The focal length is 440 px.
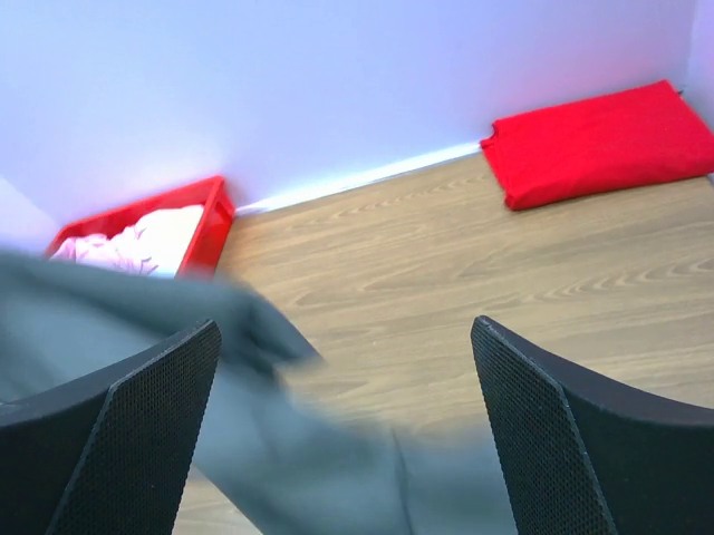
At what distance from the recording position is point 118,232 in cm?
94.5

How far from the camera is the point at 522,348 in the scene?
0.111m

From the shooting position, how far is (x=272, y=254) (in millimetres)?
745

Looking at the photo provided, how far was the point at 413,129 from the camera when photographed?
726mm

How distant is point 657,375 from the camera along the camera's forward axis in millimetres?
409

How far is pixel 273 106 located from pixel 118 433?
27.56 inches

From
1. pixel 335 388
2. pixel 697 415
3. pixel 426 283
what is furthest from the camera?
pixel 426 283

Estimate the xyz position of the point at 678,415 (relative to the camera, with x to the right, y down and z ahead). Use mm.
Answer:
(48, 22, 65)

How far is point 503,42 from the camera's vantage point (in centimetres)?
61.0

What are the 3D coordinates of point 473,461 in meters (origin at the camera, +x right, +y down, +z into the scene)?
(0.108, 0.183, 0.414)

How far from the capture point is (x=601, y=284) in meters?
0.487

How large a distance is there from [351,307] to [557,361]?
0.508 meters

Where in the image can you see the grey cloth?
(289, 457)

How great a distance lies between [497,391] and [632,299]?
0.423 m

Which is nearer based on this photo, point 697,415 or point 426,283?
point 697,415

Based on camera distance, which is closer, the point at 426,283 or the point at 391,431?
the point at 391,431

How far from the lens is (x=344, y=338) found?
22.66 inches

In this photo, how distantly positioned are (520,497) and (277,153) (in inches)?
29.58
